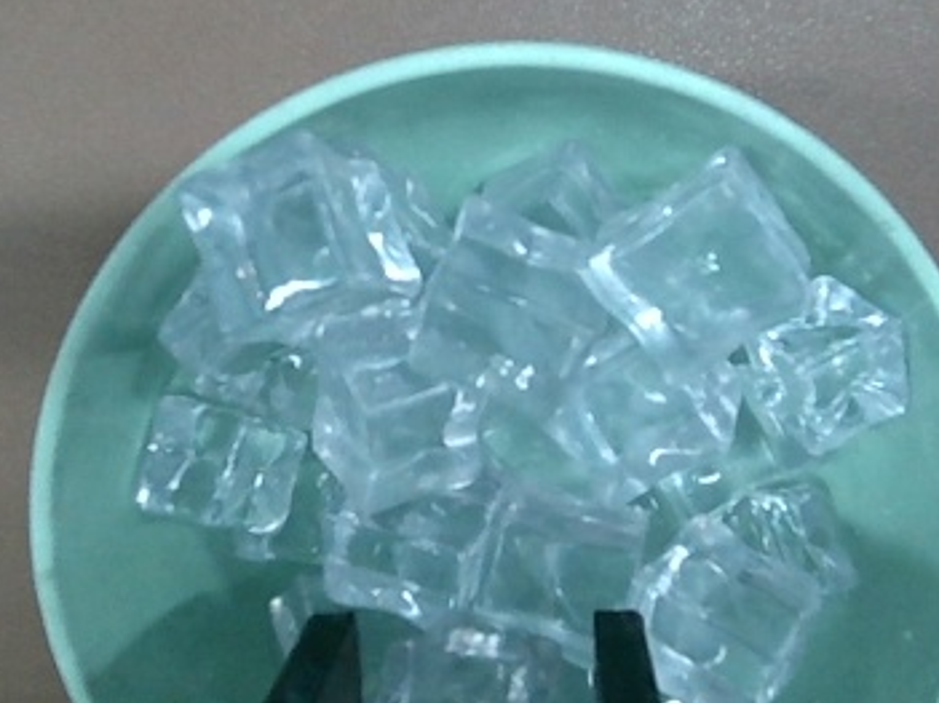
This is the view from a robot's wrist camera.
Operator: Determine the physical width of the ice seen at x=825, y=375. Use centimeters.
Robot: Approx. 2.5 centimeters.
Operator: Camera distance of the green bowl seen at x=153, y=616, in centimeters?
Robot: Approx. 15.6 centimeters.
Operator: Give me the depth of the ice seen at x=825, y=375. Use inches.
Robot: Approx. 6.0 inches.
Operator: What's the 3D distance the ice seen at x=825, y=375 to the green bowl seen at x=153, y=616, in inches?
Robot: Approx. 4.2 inches.
